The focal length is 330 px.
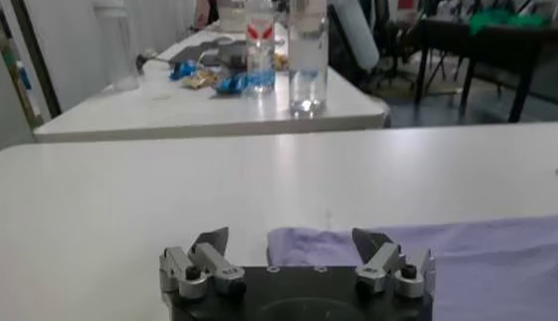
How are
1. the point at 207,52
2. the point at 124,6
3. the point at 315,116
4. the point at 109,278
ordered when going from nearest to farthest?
the point at 109,278 → the point at 315,116 → the point at 124,6 → the point at 207,52

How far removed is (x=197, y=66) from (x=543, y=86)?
2.13 meters

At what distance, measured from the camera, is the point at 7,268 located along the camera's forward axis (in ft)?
0.86

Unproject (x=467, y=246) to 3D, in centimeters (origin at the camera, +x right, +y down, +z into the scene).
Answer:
(15.5, 7.0, 26.9)

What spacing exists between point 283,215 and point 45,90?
6.061 ft

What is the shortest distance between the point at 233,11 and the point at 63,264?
2034mm

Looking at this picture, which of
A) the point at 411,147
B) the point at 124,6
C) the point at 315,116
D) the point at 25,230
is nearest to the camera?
the point at 25,230

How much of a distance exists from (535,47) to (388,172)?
6.339 ft

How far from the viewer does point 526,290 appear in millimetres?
229

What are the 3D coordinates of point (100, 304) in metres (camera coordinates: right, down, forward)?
(-0.129, 0.103, 0.231)

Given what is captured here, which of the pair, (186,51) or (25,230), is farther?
(186,51)

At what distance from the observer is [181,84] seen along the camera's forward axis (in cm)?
79.4

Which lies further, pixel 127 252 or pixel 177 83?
pixel 177 83

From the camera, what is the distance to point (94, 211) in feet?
1.09

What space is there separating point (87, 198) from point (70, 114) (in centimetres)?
35.2

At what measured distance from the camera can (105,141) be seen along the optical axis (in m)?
0.53

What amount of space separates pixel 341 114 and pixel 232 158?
0.21 metres

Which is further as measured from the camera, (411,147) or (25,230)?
(411,147)

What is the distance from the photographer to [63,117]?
0.60 metres

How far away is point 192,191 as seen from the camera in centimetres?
36.0

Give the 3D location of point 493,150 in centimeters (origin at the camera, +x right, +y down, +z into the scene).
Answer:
(27.7, -1.4, 42.1)

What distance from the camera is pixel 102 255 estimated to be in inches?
10.88

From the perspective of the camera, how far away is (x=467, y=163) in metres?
0.39
